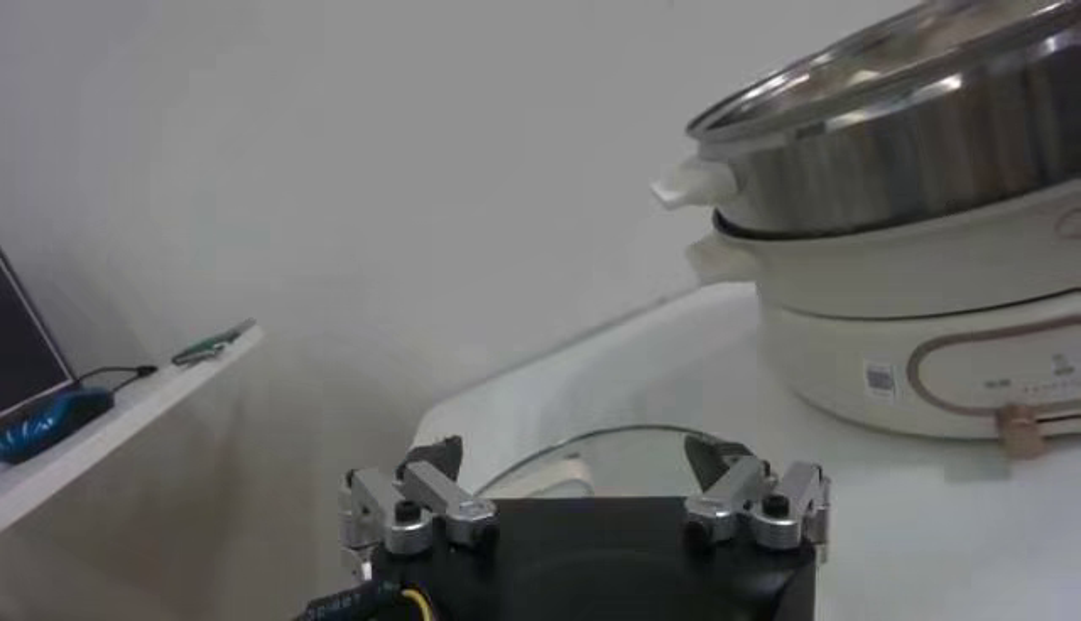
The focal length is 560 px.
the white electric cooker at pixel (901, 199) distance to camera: 0.268 m
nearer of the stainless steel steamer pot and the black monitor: the stainless steel steamer pot
